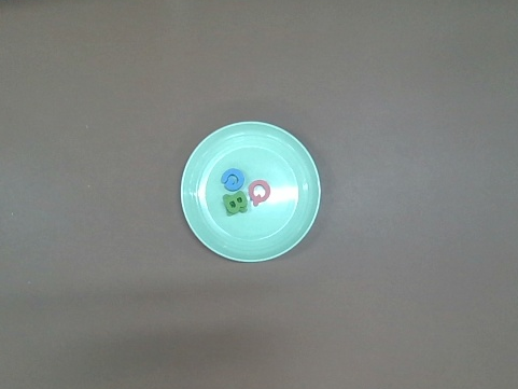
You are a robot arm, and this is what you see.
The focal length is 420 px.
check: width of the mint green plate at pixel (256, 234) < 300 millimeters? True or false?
True.
